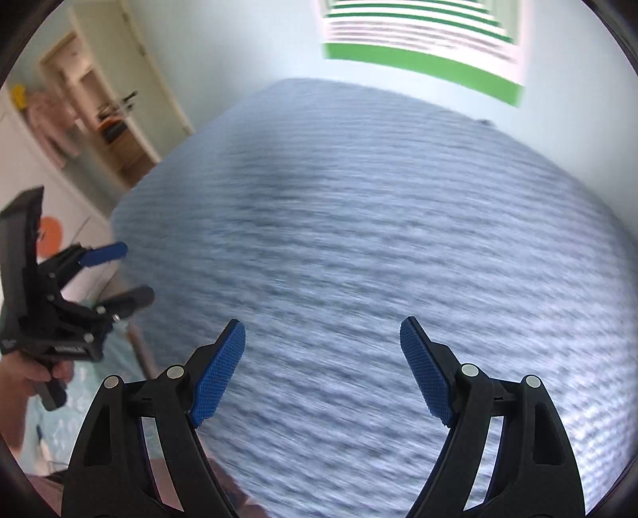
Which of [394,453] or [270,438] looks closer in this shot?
[394,453]

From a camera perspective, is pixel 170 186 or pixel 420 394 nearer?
pixel 420 394

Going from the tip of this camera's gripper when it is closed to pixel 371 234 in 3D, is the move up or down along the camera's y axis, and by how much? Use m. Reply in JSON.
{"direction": "up", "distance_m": 0.068}

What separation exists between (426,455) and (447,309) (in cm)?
15.0

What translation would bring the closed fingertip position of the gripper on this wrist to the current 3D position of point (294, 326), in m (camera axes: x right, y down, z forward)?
(-0.030, 0.032, 0.118)

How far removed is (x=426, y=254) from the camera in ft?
0.843

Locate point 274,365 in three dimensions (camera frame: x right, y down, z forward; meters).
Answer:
(-0.049, 0.107, 0.229)

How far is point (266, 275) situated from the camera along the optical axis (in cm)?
28.4

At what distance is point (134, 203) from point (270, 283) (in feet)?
1.572

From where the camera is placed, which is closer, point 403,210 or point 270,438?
point 270,438

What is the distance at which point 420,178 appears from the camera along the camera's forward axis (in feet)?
1.029

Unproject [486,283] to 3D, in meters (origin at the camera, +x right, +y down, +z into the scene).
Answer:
(0.181, 0.025, 0.225)

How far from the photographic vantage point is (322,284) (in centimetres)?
26.4

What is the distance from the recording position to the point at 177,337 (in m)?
0.265

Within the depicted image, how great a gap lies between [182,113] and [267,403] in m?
2.460

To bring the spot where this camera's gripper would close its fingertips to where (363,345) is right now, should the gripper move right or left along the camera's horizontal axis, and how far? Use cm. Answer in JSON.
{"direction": "right", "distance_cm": 3.9}

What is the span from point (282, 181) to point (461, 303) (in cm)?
29.8

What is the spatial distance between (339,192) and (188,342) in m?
0.281

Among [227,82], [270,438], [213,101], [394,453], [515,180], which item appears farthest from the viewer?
[213,101]

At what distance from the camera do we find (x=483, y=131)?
0.352m

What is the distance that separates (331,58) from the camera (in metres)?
0.500

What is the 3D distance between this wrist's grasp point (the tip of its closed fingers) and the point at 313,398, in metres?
0.123

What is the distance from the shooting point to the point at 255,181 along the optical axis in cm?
37.5

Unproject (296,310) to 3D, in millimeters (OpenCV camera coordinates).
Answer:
(-28, 53, 255)

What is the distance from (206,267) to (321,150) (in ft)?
0.856

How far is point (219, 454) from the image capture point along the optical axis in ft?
0.608

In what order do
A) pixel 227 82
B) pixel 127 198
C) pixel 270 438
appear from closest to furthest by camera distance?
pixel 270 438 < pixel 127 198 < pixel 227 82
